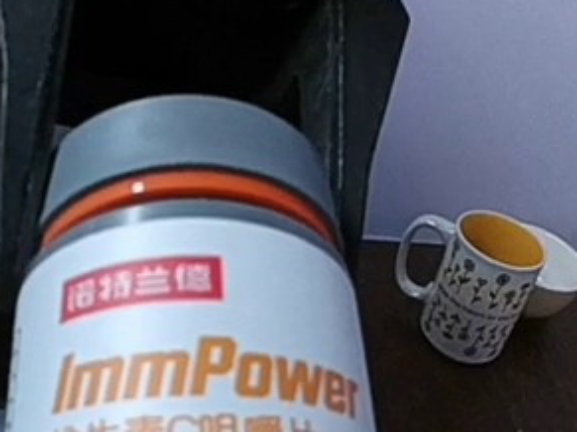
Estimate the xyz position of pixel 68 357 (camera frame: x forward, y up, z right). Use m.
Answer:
(0.069, -0.015, -0.024)

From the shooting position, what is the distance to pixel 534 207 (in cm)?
85.6

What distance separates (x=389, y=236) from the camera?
0.836 meters

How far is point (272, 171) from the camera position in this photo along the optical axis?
90mm

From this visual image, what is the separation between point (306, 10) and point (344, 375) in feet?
0.331

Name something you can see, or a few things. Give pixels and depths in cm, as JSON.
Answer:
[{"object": "patterned mug", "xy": [472, 284], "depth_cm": 56.7}]

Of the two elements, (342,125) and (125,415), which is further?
(342,125)

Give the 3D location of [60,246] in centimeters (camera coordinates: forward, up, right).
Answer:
(8.1, -0.4, -2.9)

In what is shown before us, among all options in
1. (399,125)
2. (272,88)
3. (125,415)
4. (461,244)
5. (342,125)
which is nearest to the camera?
(125,415)

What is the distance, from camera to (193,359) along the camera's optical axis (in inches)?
2.65

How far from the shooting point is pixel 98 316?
0.233 ft

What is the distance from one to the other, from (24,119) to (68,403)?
0.052 metres

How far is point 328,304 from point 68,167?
0.041 m

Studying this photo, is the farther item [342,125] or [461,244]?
[461,244]

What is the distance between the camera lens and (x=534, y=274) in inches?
21.93

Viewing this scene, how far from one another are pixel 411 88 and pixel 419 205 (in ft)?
0.519

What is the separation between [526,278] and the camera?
1.819ft

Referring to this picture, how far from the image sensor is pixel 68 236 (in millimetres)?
81
